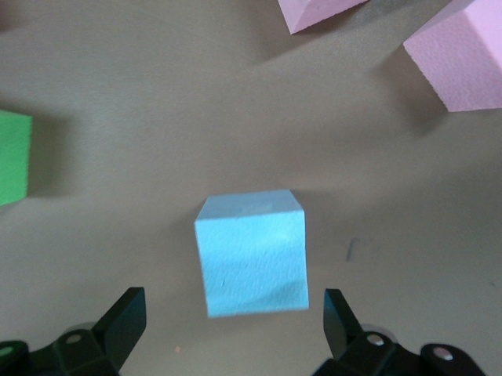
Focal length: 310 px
Q1. Which object is more distant from the gripper's fingertips, the blue block at [249, 233] or the green block at [14, 124]?
A) the blue block
B) the green block
A1. B

Q2. The green block at [14, 124] won't move. To reach it, does the pale pink block at [456, 48] go up or down in the image?
A) up
B) down
A2. B

Q3. If the pale pink block at [456, 48] were picked up and set down at the blue block at [249, 233], which way would it have moved across the image: left or right?
A) right
B) left
A3. B

